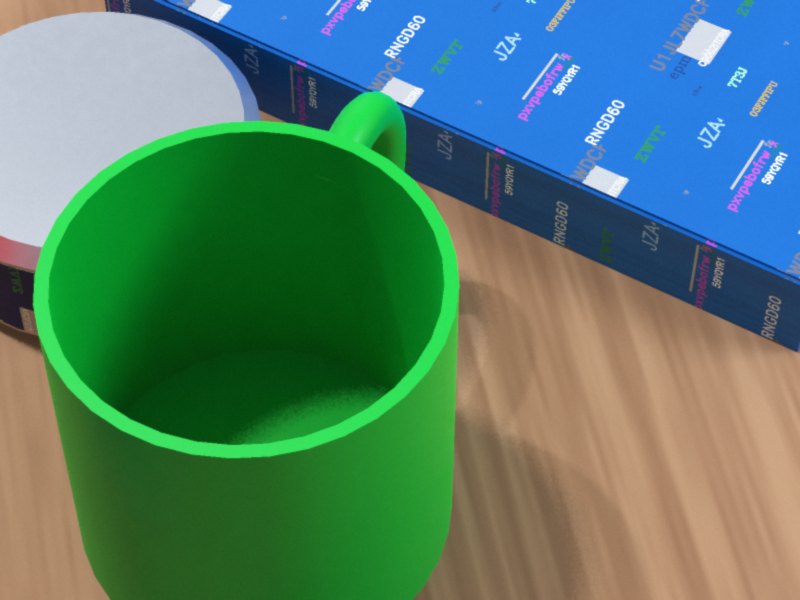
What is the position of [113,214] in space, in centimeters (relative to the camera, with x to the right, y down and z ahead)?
(-6.2, -1.8, 49.0)

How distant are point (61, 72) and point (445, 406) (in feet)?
0.50

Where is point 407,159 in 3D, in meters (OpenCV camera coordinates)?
(0.002, -0.036, 0.586)

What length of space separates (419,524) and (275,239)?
0.07 meters

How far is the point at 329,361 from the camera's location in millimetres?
551

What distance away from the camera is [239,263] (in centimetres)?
52.5

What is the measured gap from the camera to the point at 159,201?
49.8 centimetres

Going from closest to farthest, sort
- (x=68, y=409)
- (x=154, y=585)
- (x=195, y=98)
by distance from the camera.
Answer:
(x=68, y=409), (x=154, y=585), (x=195, y=98)

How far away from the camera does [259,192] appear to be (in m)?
0.51

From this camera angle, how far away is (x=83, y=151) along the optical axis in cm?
55.0

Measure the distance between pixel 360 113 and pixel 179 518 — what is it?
10.3 cm

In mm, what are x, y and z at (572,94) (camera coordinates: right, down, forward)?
(43, -52, 574)

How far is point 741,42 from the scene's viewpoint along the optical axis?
0.58 meters

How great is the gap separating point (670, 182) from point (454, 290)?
0.364 feet

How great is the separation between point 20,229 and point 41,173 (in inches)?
0.69

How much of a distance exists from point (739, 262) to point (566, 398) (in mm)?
53

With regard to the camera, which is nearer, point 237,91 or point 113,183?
point 113,183

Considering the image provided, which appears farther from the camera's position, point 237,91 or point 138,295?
point 237,91

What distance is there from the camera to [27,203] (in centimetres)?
54.0

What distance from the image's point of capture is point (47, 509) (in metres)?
0.53

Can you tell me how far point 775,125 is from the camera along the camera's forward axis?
56.7 centimetres

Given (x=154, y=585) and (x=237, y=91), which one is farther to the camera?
(x=237, y=91)

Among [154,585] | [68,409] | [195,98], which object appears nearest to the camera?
[68,409]
